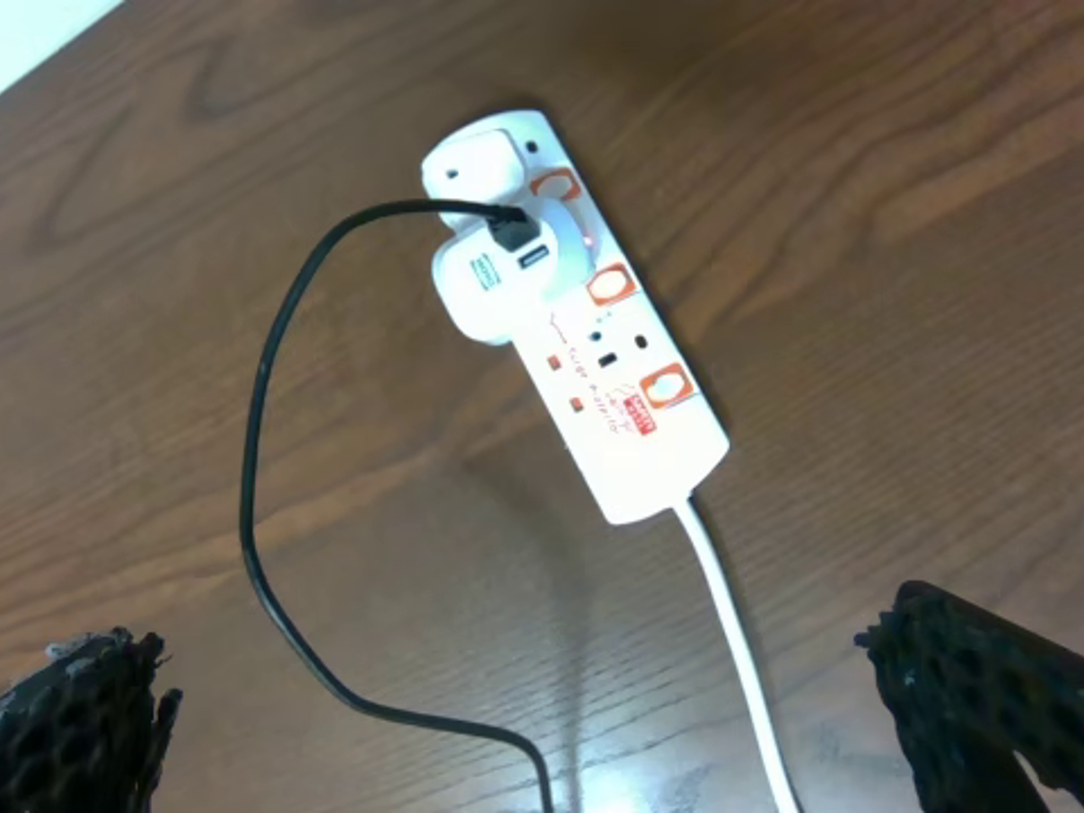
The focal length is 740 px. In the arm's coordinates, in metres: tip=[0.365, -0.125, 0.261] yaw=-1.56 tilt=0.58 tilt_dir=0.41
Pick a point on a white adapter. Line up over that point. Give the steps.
White adapter: at (543, 292)
Going straight down, the gripper lands at: (630, 531)
Error right in the image ≈ -0.032 m
Error up in the image ≈ 0.104 m
Image right, in the arm's axes = (cos(yaw), sin(yaw)) = (cos(-1.56), sin(-1.56)) = (0.011, -1.000)
Image up, in the arm's axes = (-sin(yaw), cos(yaw)) = (1.000, 0.011)
Move = error right · image right + error up · image up = -0.032 · (0.011, -1.000) + 0.104 · (1.000, 0.011) = (0.104, 0.033) m
Target = tip + move = (0.365, -0.125) + (0.104, 0.033) = (0.469, -0.092) m
Length of the move = √(0.104² + 0.033²) = 0.109 m
Already lined up (within 0.02 m)? 0.109 ≥ 0.02, so no
